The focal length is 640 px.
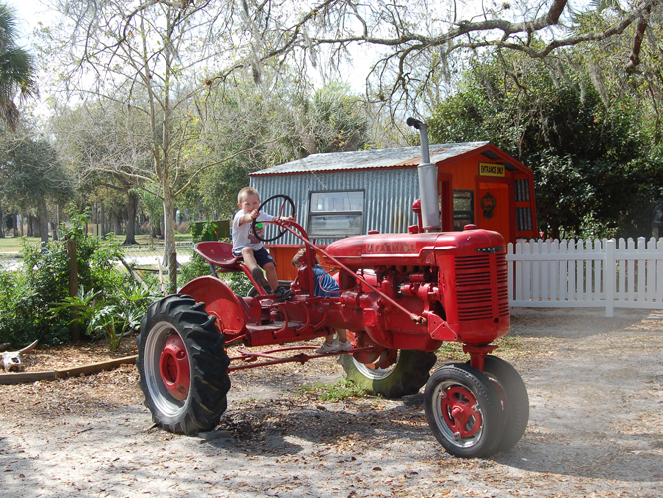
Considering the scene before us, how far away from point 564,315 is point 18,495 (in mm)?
8852

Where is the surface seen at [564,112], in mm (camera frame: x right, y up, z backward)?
(4998, 2927, -13747)

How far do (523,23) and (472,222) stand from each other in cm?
327

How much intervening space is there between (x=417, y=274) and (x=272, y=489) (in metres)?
1.66

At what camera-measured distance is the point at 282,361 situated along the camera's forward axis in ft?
16.4

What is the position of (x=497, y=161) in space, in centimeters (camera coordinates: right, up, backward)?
(302, 160, -1169)

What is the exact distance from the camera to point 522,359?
7062mm

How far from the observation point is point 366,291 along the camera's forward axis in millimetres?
4662

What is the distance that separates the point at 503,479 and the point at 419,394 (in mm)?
1918

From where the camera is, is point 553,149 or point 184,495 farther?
point 553,149

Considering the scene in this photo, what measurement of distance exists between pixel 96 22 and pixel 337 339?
5178 mm

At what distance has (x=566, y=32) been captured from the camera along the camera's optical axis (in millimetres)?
9768

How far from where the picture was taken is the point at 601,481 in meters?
3.46

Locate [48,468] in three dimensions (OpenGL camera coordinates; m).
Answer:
(-1.68, -1.30, -3.78)

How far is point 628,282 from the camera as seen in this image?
389 inches

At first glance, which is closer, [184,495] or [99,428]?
[184,495]

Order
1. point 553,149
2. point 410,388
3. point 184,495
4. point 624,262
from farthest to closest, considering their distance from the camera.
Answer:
1. point 553,149
2. point 624,262
3. point 410,388
4. point 184,495

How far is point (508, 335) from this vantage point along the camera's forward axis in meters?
8.64

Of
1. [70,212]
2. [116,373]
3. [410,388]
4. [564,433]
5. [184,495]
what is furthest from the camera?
[70,212]

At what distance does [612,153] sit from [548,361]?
338 inches

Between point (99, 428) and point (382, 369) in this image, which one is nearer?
point (99, 428)

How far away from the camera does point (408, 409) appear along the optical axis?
16.7ft

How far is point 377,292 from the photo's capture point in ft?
14.3
